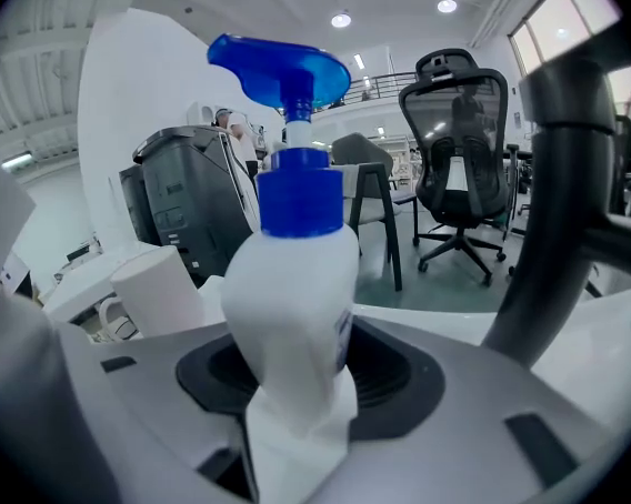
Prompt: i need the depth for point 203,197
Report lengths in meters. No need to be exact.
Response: 0.78m.

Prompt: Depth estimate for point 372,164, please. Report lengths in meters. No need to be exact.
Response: 0.54m.

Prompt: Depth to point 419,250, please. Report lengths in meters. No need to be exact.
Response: 1.16m.

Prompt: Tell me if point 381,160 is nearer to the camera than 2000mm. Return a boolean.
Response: True

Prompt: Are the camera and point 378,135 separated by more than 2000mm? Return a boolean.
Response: True

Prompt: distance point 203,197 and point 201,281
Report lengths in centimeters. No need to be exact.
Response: 54cm.

